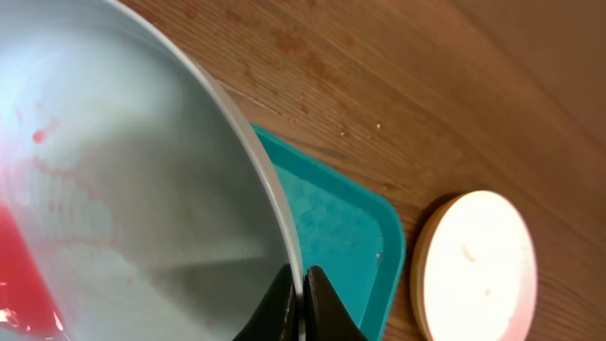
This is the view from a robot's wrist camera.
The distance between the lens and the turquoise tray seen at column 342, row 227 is 28 centimetres.
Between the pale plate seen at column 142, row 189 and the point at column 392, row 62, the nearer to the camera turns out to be the pale plate seen at column 142, row 189.
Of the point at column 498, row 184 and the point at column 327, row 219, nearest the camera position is the point at column 327, row 219.
